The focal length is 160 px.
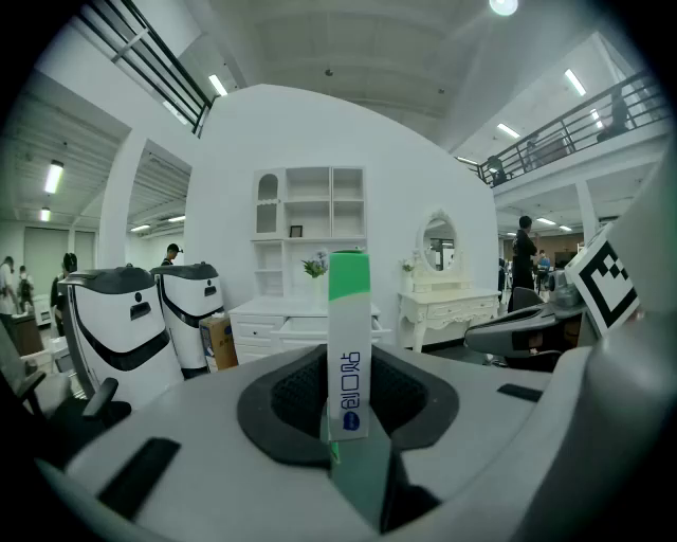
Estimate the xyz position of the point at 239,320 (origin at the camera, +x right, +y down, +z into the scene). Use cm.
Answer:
(-66.7, 34.8, 93.8)

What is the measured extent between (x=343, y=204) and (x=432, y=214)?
994 mm

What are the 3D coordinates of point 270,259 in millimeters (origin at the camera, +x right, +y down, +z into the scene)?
(-696, -84, 1527)

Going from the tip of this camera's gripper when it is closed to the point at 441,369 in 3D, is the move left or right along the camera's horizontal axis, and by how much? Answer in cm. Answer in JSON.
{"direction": "right", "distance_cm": 4.4}

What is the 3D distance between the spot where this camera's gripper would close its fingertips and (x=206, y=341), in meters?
1.32

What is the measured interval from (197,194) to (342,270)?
2.36 m

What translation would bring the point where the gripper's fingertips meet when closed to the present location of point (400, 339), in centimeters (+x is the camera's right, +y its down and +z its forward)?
(62.7, 69.1, 142.2)

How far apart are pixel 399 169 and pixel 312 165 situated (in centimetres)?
93.8

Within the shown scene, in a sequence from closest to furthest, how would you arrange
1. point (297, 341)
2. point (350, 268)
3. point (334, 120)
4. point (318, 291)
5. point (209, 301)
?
point (350, 268) < point (297, 341) < point (318, 291) < point (209, 301) < point (334, 120)

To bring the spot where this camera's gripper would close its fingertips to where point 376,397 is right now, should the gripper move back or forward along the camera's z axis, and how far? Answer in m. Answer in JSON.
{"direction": "back", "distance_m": 0.028}

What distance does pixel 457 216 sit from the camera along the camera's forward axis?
1.59m

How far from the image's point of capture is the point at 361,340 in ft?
0.29

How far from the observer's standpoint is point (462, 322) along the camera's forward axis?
162.2 cm

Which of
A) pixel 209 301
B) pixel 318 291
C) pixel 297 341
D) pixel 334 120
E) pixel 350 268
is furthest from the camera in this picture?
pixel 334 120

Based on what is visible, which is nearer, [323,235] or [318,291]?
[318,291]

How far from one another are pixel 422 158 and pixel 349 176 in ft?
3.25

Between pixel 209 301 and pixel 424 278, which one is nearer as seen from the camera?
pixel 209 301

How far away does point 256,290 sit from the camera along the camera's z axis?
131.8 cm

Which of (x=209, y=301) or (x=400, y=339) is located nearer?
(x=209, y=301)

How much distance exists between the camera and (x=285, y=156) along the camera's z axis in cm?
144.2

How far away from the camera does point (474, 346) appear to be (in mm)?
144

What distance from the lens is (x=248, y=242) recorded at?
148.6 centimetres

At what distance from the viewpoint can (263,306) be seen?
1.08m

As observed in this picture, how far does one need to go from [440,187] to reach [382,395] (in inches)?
84.18

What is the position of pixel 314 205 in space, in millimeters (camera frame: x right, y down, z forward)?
(-225, -564, 1379)

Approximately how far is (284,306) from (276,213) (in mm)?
765

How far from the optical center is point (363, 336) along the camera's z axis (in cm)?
9.0
